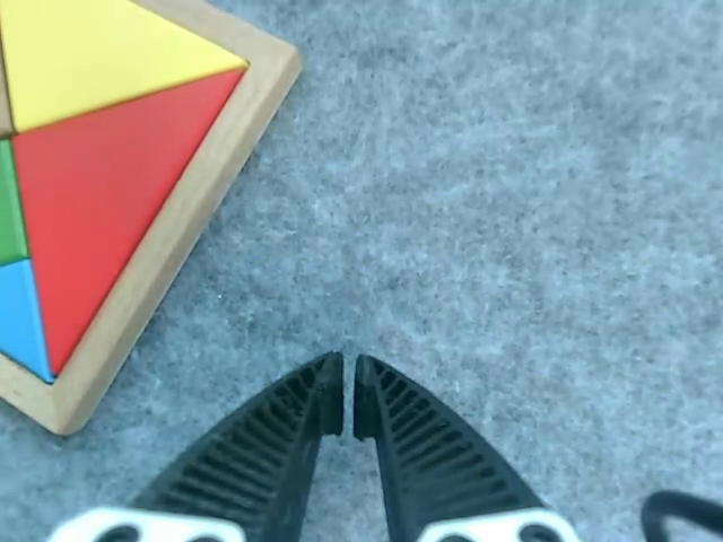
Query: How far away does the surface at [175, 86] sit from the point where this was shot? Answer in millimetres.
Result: 141
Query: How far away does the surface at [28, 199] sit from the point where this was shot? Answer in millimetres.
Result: 139
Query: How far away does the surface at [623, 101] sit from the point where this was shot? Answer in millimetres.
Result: 142
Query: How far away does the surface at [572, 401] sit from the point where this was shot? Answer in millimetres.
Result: 133
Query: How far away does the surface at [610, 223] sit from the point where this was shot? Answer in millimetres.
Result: 138
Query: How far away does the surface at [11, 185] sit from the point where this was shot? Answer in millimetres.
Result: 140
